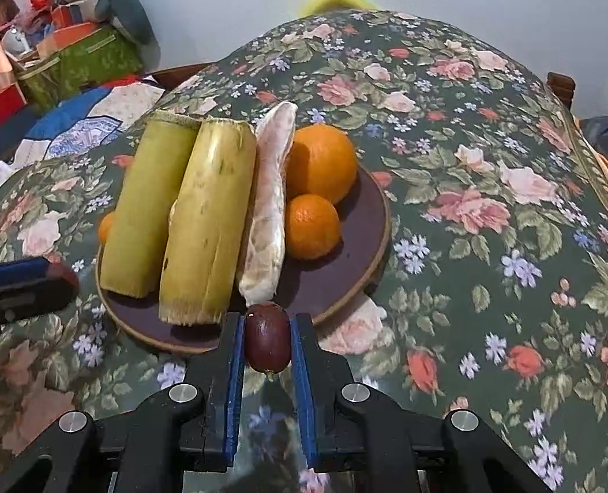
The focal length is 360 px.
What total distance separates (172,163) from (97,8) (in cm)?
159.7

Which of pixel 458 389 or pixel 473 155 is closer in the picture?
pixel 458 389

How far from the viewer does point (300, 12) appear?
120.5 centimetres

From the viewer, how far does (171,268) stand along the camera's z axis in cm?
15.9

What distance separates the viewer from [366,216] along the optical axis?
21.7 centimetres

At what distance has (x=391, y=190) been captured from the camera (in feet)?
0.85

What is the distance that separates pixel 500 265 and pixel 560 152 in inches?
8.68

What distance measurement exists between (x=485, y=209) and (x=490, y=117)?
6.37 inches

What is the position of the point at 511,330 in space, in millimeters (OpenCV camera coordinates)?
(117, 47, 171)

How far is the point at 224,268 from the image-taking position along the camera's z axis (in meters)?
0.17

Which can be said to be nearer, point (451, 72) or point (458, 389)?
point (458, 389)

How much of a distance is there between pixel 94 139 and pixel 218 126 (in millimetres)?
810

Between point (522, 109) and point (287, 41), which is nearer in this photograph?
point (522, 109)

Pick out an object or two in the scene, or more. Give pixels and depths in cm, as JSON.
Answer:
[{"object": "floral tablecloth", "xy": [505, 203], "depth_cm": 23.8}]

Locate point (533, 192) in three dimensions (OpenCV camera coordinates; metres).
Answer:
(0.190, -0.042, 0.247)

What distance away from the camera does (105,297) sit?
0.615 feet

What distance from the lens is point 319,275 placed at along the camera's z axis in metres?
0.19

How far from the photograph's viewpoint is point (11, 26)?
1.11 m
